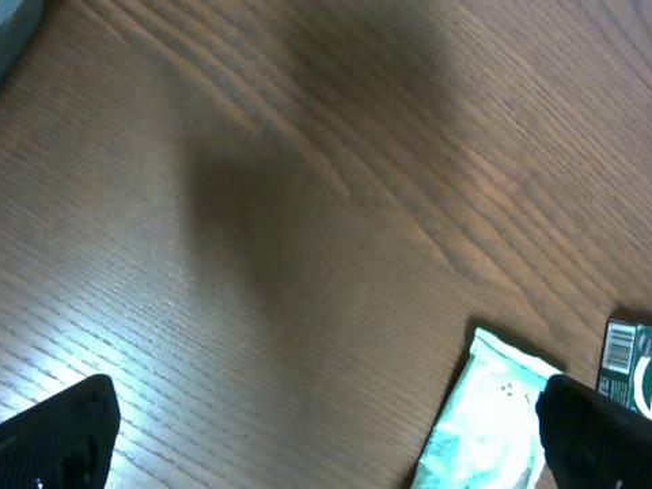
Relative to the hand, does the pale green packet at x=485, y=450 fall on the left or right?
From what I can see, right.
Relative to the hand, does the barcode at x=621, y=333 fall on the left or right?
From what I can see, right.
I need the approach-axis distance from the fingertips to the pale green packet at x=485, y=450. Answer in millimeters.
96 millimeters from the fingertips.
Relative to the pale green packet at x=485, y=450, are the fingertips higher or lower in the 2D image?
In the 2D image, the fingertips appear higher than the pale green packet at x=485, y=450.
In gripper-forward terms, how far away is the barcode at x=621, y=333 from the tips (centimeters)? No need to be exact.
Still 17 centimeters.
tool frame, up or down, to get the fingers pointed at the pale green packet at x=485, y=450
It's down.
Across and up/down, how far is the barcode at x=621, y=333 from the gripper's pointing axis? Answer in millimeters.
You'd move 198 millimeters to the right and 108 millimeters down.
